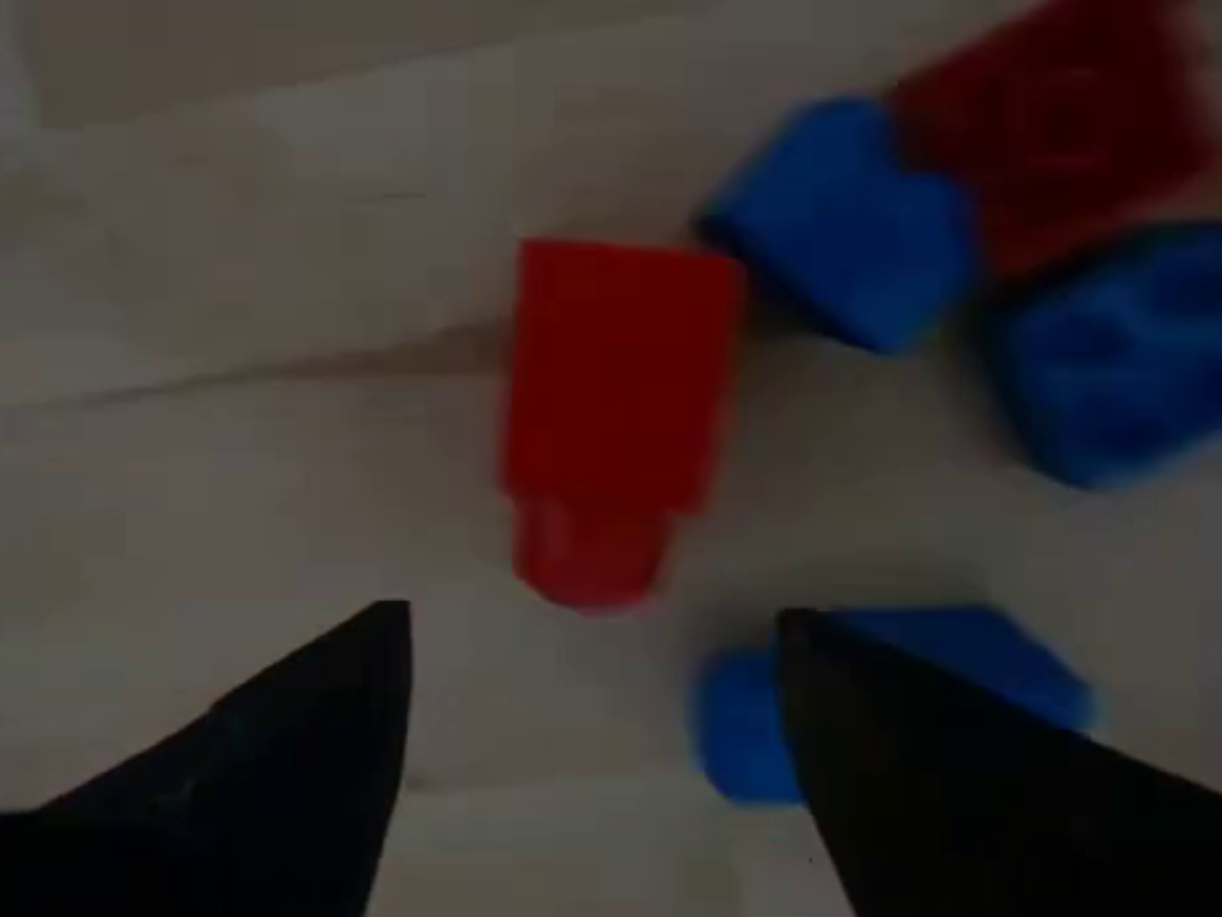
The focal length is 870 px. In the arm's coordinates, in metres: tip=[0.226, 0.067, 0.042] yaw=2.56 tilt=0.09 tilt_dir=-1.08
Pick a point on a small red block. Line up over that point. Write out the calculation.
Small red block: pixel (612, 403)
Going straight down, the gripper lands at: (601, 552)
Error right in the image ≈ 0.001 m
Error up in the image ≈ 0.024 m
Image right, in the arm's axes = (cos(yaw), sin(yaw)) = (cos(2.56), sin(2.56)) = (-0.836, 0.549)
Image up, in the arm's axes = (-sin(yaw), cos(yaw)) = (-0.549, -0.836)
Move = error right × image right + error up × image up = 0.001 × (-0.836, 0.549) + 0.024 × (-0.549, -0.836) = (-0.014, -0.020) m
New position = tip + move = (0.226, 0.067) + (-0.014, -0.020) = (0.212, 0.047) m
Distance to move = √((-0.014)² + (-0.020)²) = 0.024 m
Lined up before the move (within 0.02 m)? 0.024 ≥ 0.02, so no
